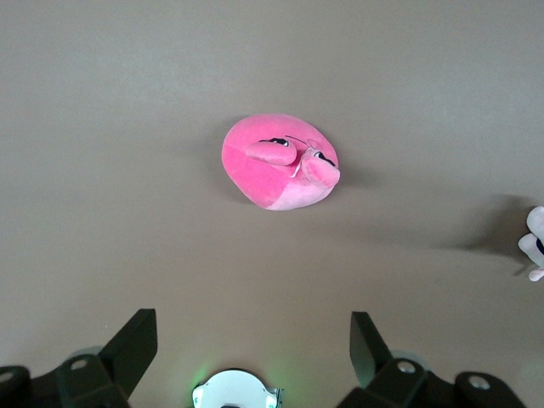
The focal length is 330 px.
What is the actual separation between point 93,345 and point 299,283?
44.9cm

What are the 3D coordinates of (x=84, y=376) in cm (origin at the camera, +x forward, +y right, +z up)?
(10.0, -5.8, -5.2)

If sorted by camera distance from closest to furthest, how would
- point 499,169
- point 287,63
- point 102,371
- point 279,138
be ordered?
1. point 102,371
2. point 279,138
3. point 287,63
4. point 499,169

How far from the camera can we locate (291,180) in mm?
442

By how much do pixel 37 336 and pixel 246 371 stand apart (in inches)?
17.22

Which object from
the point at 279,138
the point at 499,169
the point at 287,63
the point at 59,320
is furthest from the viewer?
the point at 59,320

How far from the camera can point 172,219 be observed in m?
0.606

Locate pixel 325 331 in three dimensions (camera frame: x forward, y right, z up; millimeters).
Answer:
(663, 104, -249)

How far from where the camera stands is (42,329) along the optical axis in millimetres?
671

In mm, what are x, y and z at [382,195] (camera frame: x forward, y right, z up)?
(591, 193, 23)

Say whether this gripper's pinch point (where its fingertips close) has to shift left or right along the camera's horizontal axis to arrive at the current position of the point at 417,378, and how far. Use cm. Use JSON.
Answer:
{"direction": "right", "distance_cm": 5.4}

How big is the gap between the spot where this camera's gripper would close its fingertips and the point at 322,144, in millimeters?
397

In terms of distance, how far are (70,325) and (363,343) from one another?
73.1 cm

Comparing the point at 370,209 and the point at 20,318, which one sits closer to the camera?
the point at 370,209

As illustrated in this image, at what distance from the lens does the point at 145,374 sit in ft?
2.281

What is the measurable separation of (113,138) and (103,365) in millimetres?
538

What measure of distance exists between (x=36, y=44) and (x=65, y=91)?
8.1 centimetres

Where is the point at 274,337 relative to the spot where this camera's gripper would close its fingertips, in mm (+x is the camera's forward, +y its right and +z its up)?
(504, 9, -201)

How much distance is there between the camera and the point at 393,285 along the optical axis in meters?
0.635

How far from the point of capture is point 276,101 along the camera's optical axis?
55.1 cm

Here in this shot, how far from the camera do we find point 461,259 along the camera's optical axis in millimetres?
621

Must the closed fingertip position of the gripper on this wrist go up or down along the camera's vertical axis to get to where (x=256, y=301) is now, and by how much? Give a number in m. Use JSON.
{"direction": "down", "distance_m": 0.122}

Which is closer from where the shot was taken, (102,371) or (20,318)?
(102,371)

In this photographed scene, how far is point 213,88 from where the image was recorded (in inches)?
21.54

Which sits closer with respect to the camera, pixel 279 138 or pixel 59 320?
pixel 279 138

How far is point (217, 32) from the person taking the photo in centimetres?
52.5

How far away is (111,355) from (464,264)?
66.2 centimetres
